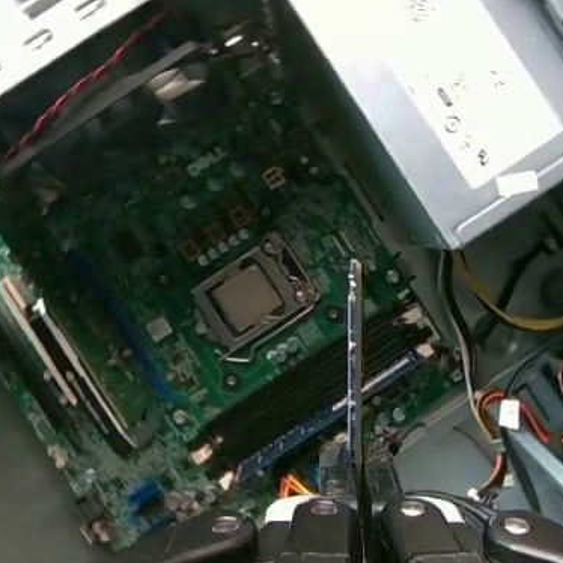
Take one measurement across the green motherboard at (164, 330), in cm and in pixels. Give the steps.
Physical size ≈ 24.3 cm
Edge pixels: (23, 411), (365, 215)
Size in pixels = √((365 − 23)² + (411 − 215)²) = 394 px
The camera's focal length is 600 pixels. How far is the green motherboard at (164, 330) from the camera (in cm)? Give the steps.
Depth = focal length × physical size ÷ size in pixels = 600 × 24.3 ÷ 394 = 37.0 cm
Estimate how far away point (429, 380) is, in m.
0.37
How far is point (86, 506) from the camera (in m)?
0.36
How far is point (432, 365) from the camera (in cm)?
36.9
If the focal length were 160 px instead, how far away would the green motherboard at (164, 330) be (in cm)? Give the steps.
Depth = focal length × physical size ÷ size in pixels = 160 × 24.3 ÷ 394 = 9.9 cm
